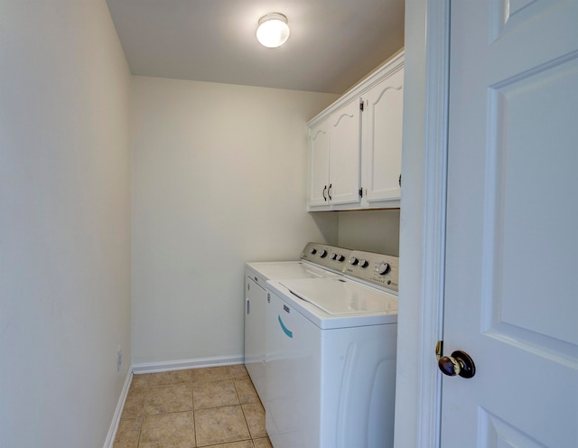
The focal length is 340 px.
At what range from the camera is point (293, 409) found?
5.07ft

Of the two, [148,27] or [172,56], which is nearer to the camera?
[148,27]

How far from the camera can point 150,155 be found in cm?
278

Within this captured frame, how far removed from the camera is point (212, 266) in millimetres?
2941

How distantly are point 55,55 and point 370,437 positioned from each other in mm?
1807

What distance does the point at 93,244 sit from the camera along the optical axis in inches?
62.5

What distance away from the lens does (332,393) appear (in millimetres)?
1285

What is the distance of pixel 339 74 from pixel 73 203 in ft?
7.31

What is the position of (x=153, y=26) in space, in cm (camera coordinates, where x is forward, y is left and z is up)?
(204, 83, 120)

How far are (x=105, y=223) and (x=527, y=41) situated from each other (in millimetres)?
1910

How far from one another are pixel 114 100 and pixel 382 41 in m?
1.75

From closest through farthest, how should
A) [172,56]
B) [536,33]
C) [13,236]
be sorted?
[536,33], [13,236], [172,56]

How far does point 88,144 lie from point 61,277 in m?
0.65

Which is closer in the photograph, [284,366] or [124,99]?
[284,366]

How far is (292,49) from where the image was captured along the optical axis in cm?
231

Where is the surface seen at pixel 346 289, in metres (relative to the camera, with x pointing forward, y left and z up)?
(1.86, -0.32, -0.36)

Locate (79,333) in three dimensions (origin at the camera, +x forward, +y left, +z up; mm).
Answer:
(1348, 845, -441)

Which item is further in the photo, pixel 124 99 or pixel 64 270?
pixel 124 99

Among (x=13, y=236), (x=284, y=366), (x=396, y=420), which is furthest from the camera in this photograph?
(x=284, y=366)

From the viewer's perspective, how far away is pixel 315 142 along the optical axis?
114 inches

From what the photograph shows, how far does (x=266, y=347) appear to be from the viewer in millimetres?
2012

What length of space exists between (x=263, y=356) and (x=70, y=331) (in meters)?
1.31

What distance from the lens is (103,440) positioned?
5.69ft
